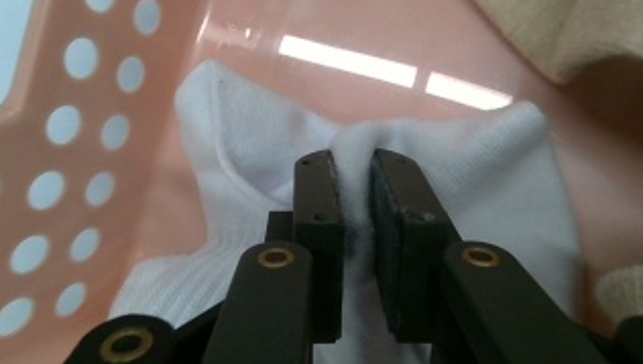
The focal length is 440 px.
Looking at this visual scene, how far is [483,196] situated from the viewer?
90 mm

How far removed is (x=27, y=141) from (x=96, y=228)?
3.3 cm

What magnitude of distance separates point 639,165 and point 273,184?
0.084 metres

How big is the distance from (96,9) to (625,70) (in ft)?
0.389

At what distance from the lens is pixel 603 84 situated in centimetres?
10.1

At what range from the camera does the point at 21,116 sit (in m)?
0.086

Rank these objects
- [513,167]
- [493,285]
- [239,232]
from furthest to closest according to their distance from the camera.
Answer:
[239,232] > [513,167] > [493,285]

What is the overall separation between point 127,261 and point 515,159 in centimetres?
10.0

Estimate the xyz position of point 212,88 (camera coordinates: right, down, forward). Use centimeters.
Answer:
(-2.6, -2.3, 10.5)

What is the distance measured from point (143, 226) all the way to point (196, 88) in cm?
4.7

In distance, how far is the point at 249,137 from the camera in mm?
100

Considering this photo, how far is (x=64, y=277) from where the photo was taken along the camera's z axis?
11.0 centimetres

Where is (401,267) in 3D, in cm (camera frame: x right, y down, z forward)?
(1.4, 1.5, 7.8)

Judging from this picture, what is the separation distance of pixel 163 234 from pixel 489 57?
0.322 ft

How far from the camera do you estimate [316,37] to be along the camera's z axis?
0.118m

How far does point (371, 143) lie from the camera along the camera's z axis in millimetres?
96

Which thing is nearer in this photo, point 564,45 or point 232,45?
point 564,45

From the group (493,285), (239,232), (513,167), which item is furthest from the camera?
(239,232)

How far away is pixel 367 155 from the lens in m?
0.095

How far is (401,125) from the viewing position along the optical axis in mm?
102

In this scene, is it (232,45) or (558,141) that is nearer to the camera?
(558,141)

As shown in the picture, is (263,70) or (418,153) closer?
(418,153)

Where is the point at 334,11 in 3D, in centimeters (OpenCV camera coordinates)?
(0.4, -4.6, 11.6)
